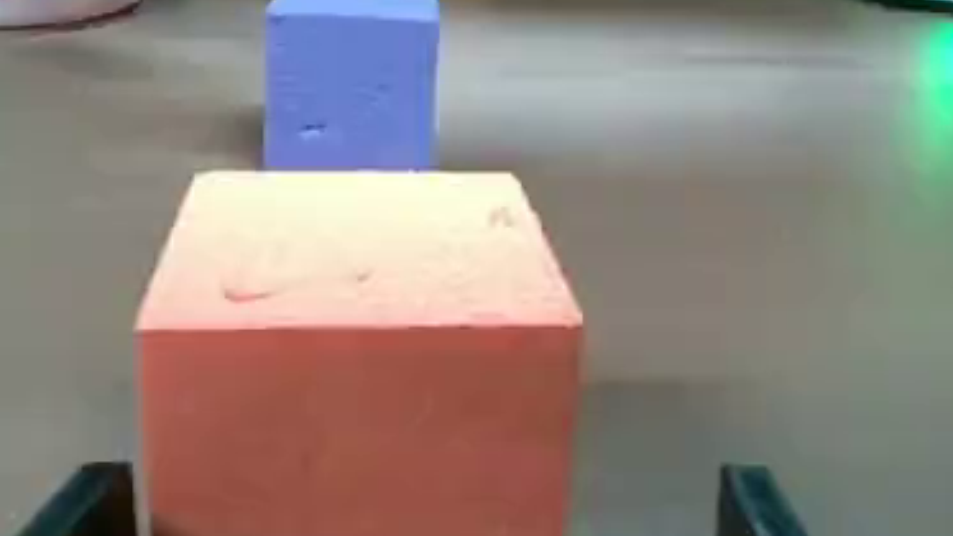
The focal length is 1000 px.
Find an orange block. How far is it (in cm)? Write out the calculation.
Location: (364, 338)
Edges: (144, 431), (571, 431)
Span in pixels = 571 - 144 = 427 px
Actual span: about 6.0 cm
Depth = focal length * actual span / span in pixels = 1000 * 6.0 / 427 = 14.1 cm
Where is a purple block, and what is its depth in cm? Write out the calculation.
Location: (353, 49)
Edges: (266, 76), (435, 76)
Span in pixels = 435 - 266 = 169 px
Actual span: about 5.8 cm
Depth = focal length * actual span / span in pixels = 1000 * 5.8 / 169 = 34.3 cm
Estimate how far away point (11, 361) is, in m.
0.23
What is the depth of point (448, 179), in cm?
18.7
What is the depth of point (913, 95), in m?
0.54
